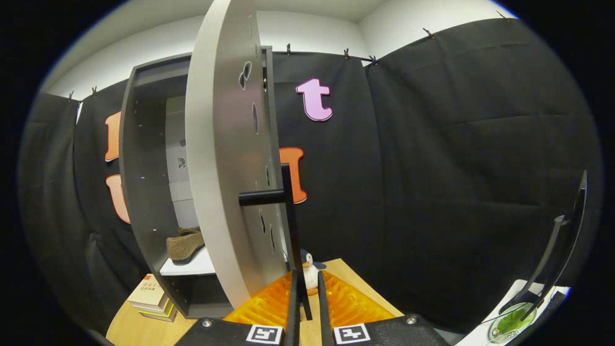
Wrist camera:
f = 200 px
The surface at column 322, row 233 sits 40 inches from the camera.
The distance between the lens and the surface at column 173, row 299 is 14 inches.
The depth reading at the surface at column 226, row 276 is 4 inches.
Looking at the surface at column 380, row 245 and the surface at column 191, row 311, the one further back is the surface at column 380, row 245.
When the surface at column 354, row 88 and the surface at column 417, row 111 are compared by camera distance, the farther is the surface at column 354, row 88.
